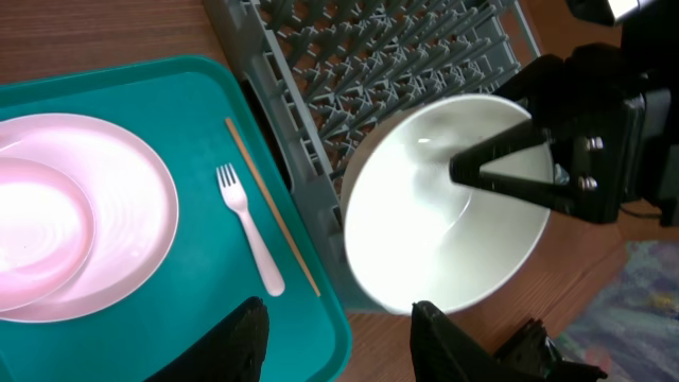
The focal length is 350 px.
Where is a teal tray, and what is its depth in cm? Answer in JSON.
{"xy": [171, 97], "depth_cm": 38.7}
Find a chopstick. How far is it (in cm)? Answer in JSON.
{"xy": [229, 122], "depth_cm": 41.0}
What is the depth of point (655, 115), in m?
0.14
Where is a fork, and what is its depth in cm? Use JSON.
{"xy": [234, 196], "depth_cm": 39.2}
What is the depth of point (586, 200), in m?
0.17
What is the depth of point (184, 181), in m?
0.38
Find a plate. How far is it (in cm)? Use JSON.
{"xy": [46, 210], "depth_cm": 30.7}
